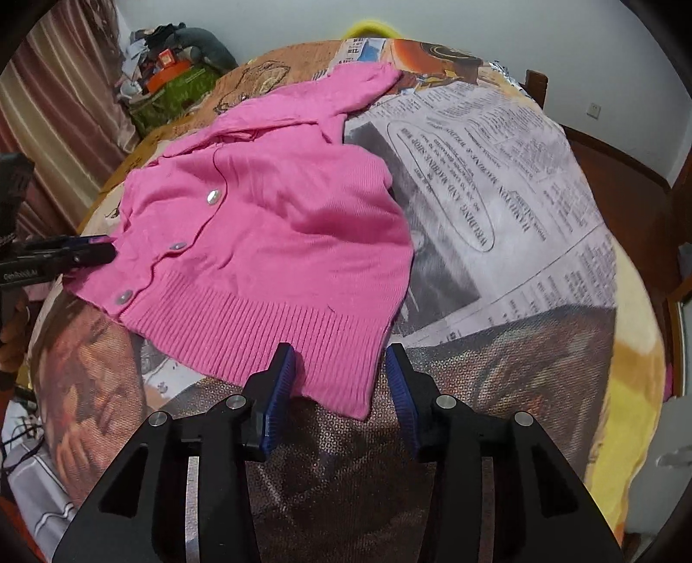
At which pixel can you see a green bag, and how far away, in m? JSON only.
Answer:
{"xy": [172, 90], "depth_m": 0.962}

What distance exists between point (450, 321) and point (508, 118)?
7.27 inches

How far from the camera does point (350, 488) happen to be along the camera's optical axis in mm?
87

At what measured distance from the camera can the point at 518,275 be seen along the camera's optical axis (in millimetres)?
121

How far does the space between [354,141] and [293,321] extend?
14.9cm

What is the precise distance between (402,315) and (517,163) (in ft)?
0.43

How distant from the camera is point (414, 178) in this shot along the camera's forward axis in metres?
0.16

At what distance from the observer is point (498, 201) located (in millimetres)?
133

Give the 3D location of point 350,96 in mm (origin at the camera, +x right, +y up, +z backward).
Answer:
(14, 206, -234)

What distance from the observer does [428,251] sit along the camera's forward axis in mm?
143

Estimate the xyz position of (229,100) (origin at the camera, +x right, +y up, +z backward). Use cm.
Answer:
(-27.7, 48.0, -52.1)

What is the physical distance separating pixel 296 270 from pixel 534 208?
14.8 cm

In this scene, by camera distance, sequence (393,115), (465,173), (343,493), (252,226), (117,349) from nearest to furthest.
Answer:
(343,493)
(117,349)
(465,173)
(252,226)
(393,115)

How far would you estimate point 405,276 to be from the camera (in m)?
0.14

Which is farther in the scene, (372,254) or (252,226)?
(252,226)

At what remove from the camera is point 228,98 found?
526 millimetres

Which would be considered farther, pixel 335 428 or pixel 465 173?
pixel 465 173

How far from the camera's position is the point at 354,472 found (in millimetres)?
91

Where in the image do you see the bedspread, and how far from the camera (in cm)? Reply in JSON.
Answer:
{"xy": [497, 208], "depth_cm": 13.3}
